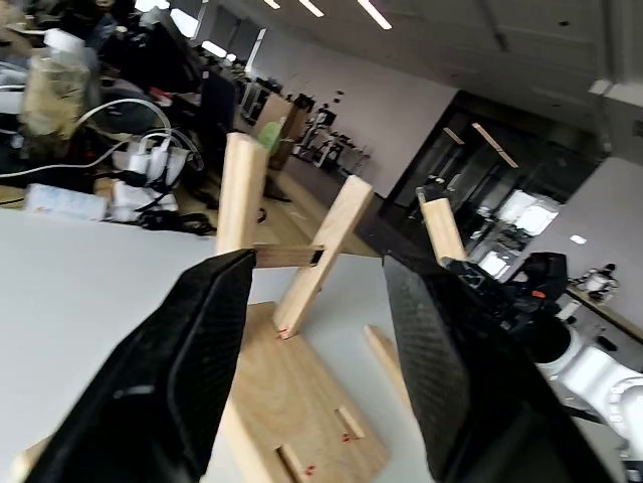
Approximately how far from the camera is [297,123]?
1309 mm

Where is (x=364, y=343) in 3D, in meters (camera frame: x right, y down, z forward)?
(0.077, 0.161, 0.521)

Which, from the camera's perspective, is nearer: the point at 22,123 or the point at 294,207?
the point at 22,123

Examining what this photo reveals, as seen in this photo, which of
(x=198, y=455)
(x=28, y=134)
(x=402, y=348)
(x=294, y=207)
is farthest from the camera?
(x=294, y=207)

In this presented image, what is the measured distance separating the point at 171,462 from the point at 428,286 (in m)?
0.06

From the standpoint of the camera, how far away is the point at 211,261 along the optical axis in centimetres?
8.1

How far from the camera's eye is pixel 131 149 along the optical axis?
585mm

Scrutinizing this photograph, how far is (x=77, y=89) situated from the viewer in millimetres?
437

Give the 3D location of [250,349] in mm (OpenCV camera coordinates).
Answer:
(-78, 113, 345)

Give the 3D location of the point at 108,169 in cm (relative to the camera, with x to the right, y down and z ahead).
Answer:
(-37.3, -14.1, 53.9)

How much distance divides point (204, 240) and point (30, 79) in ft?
1.07

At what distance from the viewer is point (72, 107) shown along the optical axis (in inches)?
17.55

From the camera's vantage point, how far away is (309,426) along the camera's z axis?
0.30 m

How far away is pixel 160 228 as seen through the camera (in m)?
0.50

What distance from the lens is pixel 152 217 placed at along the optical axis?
1.628 feet

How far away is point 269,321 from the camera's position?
0.40m

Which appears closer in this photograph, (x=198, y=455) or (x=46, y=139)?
(x=198, y=455)

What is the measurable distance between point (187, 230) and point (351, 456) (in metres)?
0.42

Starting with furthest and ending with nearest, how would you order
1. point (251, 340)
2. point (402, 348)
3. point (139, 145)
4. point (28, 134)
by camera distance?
point (139, 145), point (28, 134), point (251, 340), point (402, 348)

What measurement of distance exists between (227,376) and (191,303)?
0.03 meters

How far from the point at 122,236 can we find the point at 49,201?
9.3 centimetres

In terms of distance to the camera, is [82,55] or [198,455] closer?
[198,455]

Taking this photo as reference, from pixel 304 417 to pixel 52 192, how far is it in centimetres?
42.4
